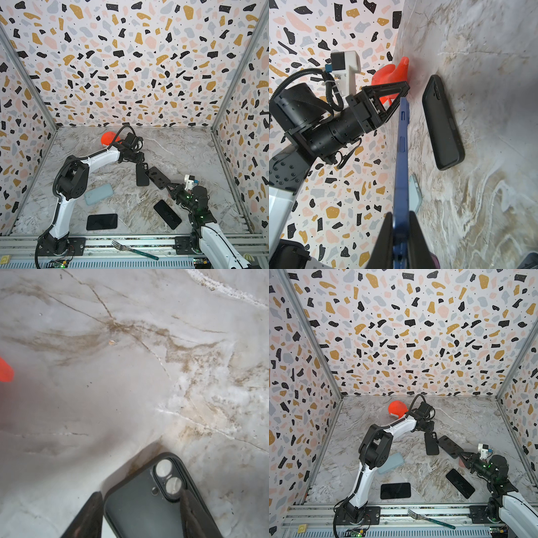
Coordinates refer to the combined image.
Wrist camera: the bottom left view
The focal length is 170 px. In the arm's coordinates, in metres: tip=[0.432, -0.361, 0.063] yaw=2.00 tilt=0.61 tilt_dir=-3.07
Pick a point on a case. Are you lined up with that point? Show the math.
Case: pixel (140, 513)
Spot straight below the gripper: (128, 479)
Offset right in the picture: about 0.012 m
Offset up in the picture: about -0.029 m
Picture right, in the arm's axes = (cos(yaw), sin(yaw)) = (cos(2.00), sin(2.00)) = (-0.416, 0.909)
Picture up, in the arm's axes = (-sin(yaw), cos(yaw)) = (-0.909, -0.416)
Move = offset right * picture right + offset up * picture up = 0.012 * (-0.416, 0.909) + (-0.029) * (-0.909, -0.416) = (0.021, 0.023) m
Target = tip + move = (0.432, -0.361) + (0.021, 0.023) = (0.453, -0.338) m
Length of the move = sqrt(0.021^2 + 0.023^2) = 0.031 m
Lined up (within 0.02 m)? 0.031 >= 0.02, so no
